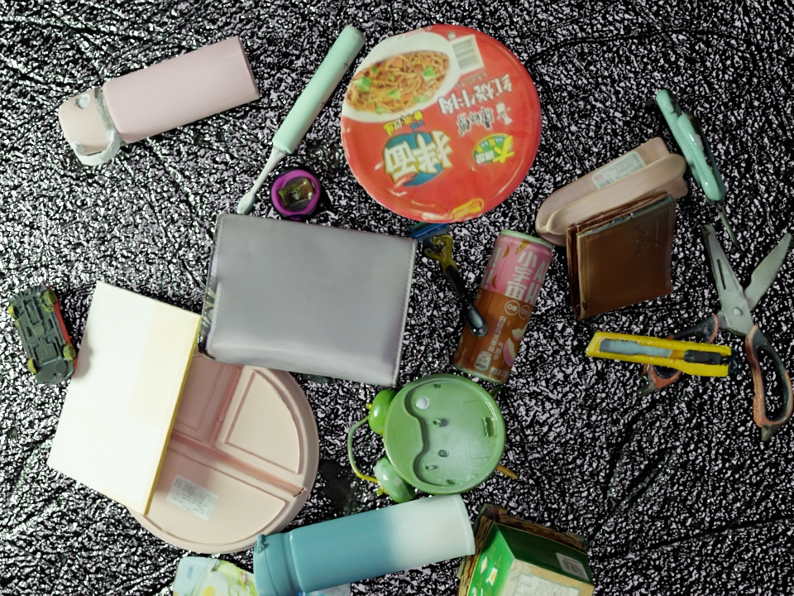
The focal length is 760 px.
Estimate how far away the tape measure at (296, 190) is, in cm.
78.0
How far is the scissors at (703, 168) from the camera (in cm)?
72.6
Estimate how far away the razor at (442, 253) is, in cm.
75.9
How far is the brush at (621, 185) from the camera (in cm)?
74.5
